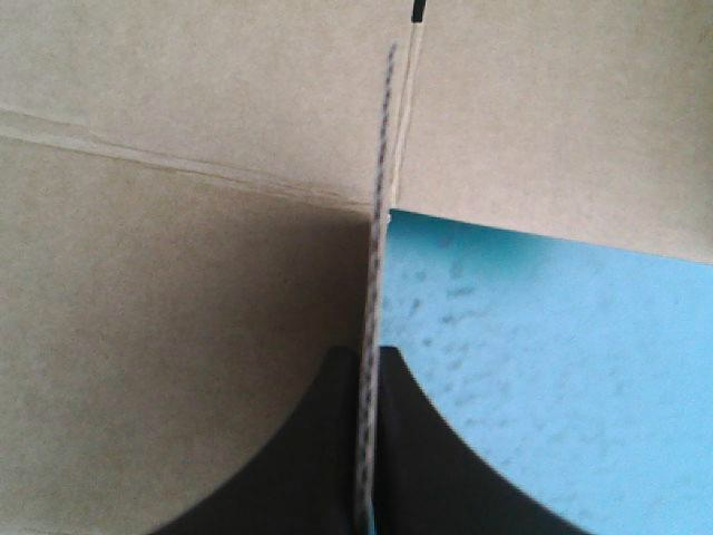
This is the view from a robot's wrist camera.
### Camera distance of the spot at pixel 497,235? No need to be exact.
21 cm

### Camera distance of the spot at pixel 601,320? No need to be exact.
21 cm

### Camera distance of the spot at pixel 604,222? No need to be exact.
21 cm

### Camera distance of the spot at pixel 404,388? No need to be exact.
10 cm

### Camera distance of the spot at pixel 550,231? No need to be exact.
21 cm

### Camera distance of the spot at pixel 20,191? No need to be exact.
17 cm

